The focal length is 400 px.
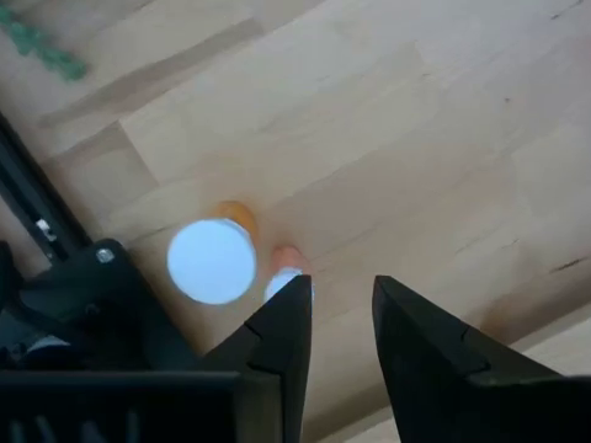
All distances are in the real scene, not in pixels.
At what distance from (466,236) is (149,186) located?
0.725 ft

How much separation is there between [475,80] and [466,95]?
0.43 inches

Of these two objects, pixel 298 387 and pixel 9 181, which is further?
pixel 9 181

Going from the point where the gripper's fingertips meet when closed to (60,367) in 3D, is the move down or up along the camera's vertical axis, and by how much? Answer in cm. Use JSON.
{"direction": "down", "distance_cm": 5.5}

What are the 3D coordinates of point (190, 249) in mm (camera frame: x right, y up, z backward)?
(-54, -14, -205)

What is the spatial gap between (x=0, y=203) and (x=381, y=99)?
0.841 feet

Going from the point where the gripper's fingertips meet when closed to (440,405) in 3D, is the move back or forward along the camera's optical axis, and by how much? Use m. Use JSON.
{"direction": "back", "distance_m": 0.047}

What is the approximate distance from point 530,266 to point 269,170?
0.20 metres

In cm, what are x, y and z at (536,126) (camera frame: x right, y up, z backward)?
(16.3, 6.5, -26.3)

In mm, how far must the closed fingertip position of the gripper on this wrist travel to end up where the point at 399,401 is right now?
34

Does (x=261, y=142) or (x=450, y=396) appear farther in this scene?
(x=261, y=142)

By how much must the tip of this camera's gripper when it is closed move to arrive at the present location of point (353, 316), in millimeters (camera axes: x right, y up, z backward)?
(30, -50, -183)

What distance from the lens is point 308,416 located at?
0.31 m

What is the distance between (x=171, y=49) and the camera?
0.807 ft

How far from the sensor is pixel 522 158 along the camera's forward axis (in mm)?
268

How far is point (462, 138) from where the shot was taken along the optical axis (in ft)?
0.87

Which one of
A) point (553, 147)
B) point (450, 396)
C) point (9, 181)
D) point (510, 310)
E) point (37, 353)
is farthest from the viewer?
point (510, 310)

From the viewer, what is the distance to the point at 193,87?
25.2 cm

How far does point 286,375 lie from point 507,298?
283 mm

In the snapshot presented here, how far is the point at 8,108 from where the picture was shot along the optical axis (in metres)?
0.25

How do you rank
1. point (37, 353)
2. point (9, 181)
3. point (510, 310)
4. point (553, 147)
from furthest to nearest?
point (510, 310)
point (553, 147)
point (9, 181)
point (37, 353)

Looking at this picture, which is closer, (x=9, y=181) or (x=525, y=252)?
(x=9, y=181)

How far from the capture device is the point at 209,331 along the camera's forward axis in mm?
291

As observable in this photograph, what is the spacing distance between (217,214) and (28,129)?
129mm

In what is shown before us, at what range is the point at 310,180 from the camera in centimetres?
26.8

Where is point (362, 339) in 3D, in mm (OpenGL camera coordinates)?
(50, -88, -296)

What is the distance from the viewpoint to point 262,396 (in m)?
0.05
